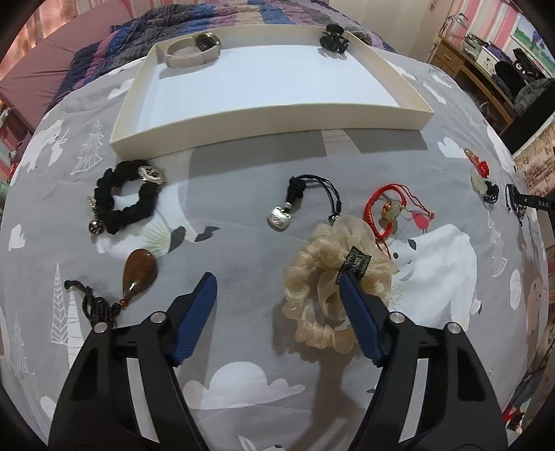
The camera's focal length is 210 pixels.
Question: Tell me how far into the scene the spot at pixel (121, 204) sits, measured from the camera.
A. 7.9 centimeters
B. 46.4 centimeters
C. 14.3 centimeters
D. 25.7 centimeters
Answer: C.

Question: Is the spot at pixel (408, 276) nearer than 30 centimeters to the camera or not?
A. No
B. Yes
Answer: B.

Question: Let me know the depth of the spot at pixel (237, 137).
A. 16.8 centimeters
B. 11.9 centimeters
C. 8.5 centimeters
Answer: A.

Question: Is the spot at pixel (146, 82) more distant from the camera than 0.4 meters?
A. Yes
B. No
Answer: B.

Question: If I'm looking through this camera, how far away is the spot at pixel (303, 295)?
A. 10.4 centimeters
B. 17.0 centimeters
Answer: A.

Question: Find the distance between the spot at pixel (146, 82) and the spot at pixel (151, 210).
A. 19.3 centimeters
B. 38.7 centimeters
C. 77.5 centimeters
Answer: A.

